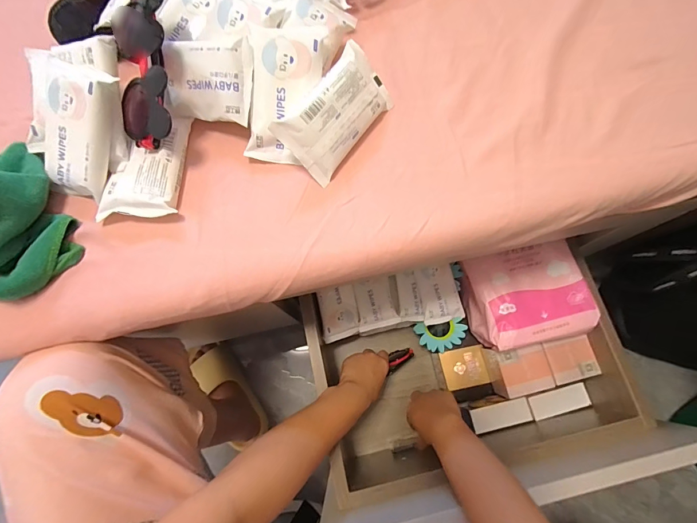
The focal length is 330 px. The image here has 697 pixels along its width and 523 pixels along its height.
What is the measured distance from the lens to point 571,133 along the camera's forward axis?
0.314 meters

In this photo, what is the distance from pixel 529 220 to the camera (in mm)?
305

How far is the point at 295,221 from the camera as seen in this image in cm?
30.4

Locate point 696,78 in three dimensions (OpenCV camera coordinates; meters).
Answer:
(0.334, -0.175, 0.318)

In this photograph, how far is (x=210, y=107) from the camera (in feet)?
1.003

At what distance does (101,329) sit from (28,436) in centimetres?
9.0

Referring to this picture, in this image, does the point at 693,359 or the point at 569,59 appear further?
the point at 693,359

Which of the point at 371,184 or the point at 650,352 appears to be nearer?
the point at 371,184

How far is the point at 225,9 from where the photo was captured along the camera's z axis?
29.7cm

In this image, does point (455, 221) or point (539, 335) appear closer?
point (455, 221)

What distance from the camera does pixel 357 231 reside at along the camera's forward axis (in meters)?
0.301

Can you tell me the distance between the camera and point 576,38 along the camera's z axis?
338mm

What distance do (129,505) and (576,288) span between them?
586mm

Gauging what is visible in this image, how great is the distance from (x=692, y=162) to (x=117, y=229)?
520 millimetres

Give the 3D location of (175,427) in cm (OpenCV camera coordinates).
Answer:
(-17.8, 17.0, 34.3)

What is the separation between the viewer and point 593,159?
30.6 centimetres

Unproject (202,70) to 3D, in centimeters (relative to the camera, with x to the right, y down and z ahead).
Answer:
(-12.8, -16.8, 29.4)

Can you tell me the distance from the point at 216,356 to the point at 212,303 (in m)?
0.470

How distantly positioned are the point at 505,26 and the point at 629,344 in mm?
687

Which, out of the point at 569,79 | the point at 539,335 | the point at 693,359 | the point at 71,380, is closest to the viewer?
the point at 71,380

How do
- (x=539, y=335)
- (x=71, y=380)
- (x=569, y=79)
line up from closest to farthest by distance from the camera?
1. (x=71, y=380)
2. (x=569, y=79)
3. (x=539, y=335)

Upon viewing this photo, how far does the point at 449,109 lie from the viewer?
330 millimetres

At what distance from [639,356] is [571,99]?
645 mm
